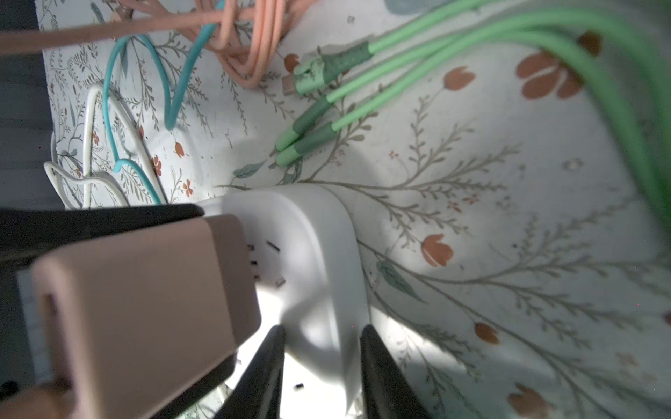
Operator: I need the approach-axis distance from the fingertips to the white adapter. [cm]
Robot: 1.3 cm
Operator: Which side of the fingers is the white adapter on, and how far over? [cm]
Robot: 0.9 cm to the left
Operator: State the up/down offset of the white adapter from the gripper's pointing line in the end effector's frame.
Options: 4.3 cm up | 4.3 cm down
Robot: 4.3 cm up
